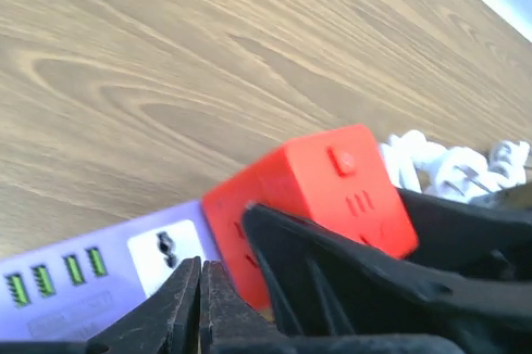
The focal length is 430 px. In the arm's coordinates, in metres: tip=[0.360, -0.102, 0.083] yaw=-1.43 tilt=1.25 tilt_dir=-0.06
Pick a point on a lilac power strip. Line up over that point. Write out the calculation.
Lilac power strip: at (85, 281)
Going straight down, the gripper lands at: (134, 293)
Offset right in the picture ≈ -0.030 m
Offset up in the picture ≈ -0.001 m
Picture right, in the arm's axes = (cos(yaw), sin(yaw)) = (cos(-1.43), sin(-1.43)) = (0.140, -0.990)
Picture up, in the arm's axes = (-sin(yaw), cos(yaw)) = (0.990, 0.140)
Move = offset right × picture right + offset up × picture up = -0.030 × (0.140, -0.990) + (-0.001) × (0.990, 0.140) = (-0.005, 0.030) m
Goal = tip + move = (0.360, -0.102) + (-0.005, 0.030) = (0.355, -0.072) m
Distance to move = √((-0.005)² + 0.030²) = 0.030 m
Lined up before the move (within 0.02 m)? 0.030 ≥ 0.02, so no
